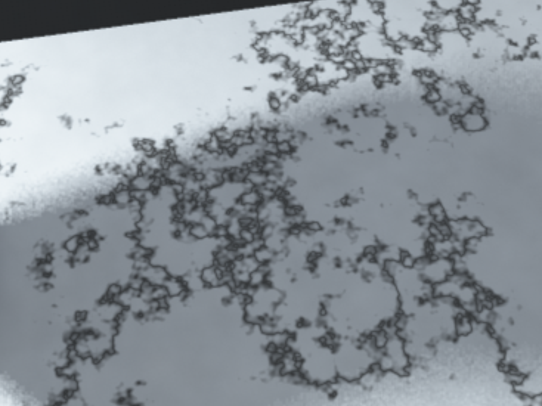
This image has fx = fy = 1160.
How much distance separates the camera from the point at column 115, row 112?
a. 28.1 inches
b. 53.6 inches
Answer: a
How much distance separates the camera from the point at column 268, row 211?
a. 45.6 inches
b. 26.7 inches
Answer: b
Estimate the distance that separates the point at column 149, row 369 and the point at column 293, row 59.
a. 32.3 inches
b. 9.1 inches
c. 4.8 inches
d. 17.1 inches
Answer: b
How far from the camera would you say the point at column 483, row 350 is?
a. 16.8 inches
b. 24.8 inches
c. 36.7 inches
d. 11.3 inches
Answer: b
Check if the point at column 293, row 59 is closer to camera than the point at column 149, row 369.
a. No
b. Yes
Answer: a
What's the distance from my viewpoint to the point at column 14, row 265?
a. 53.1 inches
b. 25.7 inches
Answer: b
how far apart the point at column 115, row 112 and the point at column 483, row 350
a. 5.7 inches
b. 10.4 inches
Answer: b
